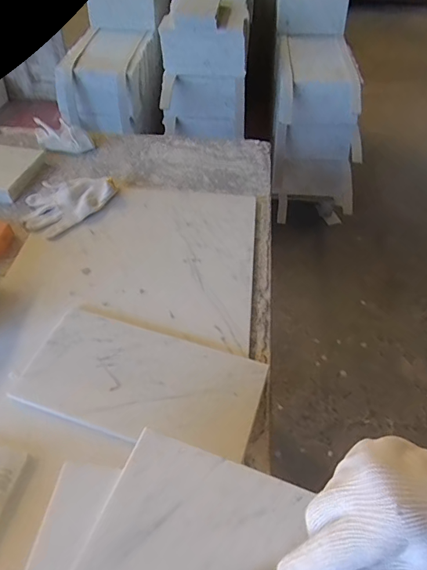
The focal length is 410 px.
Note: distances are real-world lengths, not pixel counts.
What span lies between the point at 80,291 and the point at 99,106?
1264 millimetres

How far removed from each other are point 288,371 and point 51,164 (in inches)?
40.29

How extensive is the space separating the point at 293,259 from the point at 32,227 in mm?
1379

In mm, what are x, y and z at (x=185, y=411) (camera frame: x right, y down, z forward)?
(-35, 157, 513)

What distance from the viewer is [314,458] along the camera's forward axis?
1288 mm

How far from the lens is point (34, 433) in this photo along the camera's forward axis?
48.9 cm

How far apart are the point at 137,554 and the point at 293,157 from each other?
168.2cm

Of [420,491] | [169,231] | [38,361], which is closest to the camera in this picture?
[420,491]

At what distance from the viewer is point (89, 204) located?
769mm

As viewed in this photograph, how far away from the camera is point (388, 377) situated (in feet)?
4.884

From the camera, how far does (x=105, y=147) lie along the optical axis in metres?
0.957

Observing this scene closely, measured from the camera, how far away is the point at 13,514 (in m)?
0.431

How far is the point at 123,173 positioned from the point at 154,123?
4.017 feet

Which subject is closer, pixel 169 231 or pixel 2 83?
pixel 169 231

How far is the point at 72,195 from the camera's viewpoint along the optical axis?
788 mm

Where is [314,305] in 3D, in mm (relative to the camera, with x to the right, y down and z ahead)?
(411, 84, 1691)

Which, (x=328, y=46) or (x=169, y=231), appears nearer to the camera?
(x=169, y=231)

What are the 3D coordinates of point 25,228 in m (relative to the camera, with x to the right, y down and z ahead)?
(-0.338, -0.102, 0.747)

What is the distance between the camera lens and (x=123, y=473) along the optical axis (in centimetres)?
32.8

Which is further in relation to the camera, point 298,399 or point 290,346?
point 290,346

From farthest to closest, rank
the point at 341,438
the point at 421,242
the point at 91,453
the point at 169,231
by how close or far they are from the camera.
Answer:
the point at 421,242, the point at 341,438, the point at 169,231, the point at 91,453

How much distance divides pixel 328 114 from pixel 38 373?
152.0 centimetres

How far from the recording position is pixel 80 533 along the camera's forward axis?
0.971ft
